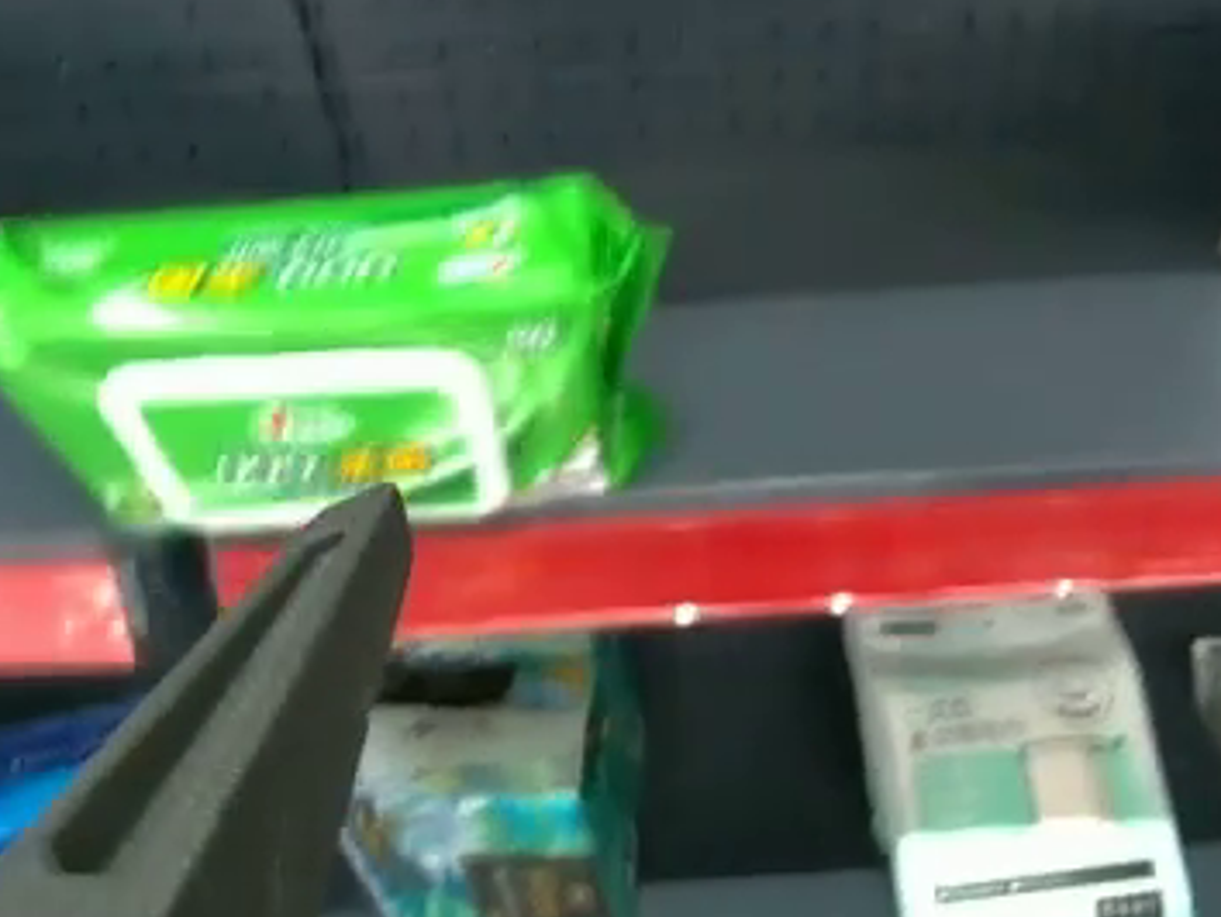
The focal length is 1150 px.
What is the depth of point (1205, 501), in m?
0.41
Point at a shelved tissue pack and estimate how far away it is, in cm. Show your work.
Pixel: (1019, 791)
Endpoints: (873, 809), (1156, 765)
Size in the image = √((1156 - 873)² + (809 - 765)²) = 286 px
Actual size ≈ 17.6 cm
Depth = focal length · actual size / size in the image = 1150 · 17.6 / 286 = 70.8 cm
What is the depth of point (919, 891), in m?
0.67
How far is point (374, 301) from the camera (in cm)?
33.4
